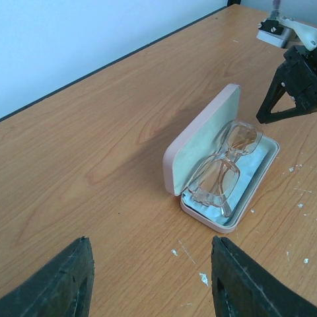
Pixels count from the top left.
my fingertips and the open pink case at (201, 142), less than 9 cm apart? no
